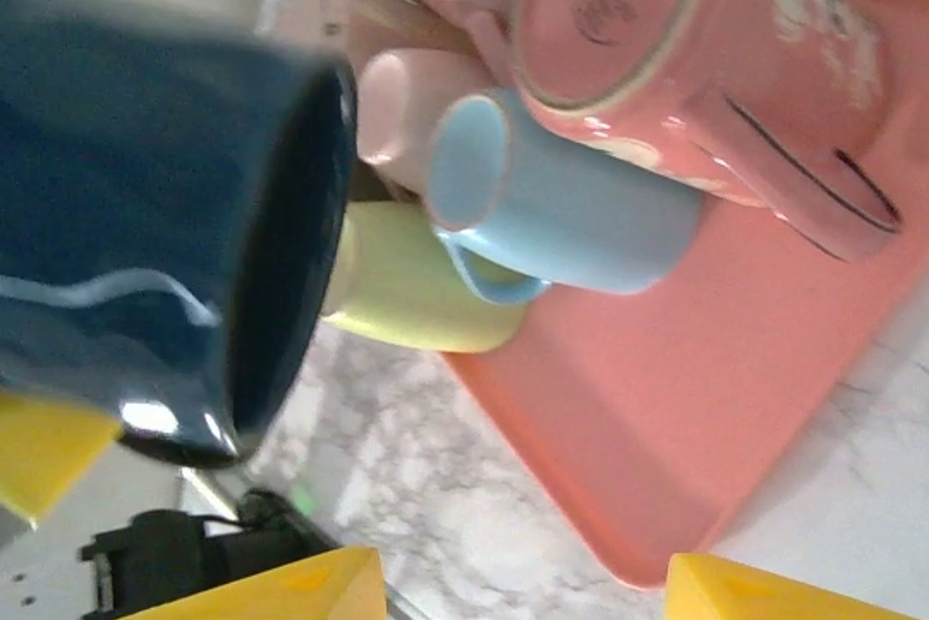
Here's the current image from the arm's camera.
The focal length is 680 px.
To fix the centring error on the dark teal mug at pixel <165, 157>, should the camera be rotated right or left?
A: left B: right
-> A: left
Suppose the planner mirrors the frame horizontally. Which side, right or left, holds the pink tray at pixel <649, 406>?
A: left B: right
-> A: left
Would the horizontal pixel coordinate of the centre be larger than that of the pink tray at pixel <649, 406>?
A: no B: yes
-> A: no
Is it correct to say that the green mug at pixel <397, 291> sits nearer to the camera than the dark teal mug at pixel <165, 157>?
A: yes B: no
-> B: no
